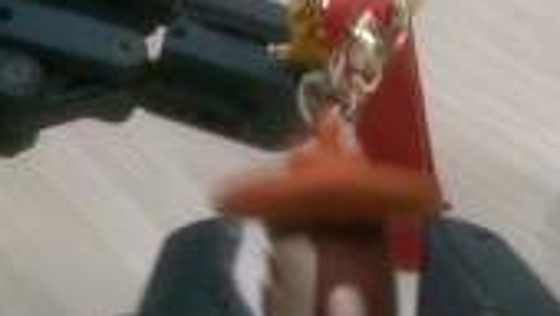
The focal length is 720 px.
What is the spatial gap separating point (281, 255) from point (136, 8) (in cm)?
9.9

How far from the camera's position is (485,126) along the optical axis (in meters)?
0.34

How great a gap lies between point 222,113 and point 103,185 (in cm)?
18.8

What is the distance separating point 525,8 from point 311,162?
1.142 ft

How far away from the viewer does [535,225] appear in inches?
11.91

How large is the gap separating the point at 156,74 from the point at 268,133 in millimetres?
29

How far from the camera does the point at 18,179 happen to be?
0.34 metres

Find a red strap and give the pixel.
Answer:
(390, 100)

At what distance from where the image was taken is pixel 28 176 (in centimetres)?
34.1

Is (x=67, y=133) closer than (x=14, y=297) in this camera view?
No

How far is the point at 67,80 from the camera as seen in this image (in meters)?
0.15

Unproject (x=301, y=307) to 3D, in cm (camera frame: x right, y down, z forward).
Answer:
(0.3, 1.9, 9.0)

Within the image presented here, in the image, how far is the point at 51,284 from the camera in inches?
11.69

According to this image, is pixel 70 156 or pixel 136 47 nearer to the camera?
pixel 136 47

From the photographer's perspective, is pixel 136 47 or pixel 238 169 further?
pixel 238 169

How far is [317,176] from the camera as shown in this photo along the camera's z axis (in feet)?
0.29

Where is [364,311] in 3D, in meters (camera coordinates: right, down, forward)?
(0.011, 0.019, 0.089)

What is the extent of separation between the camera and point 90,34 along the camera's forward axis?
0.490 feet
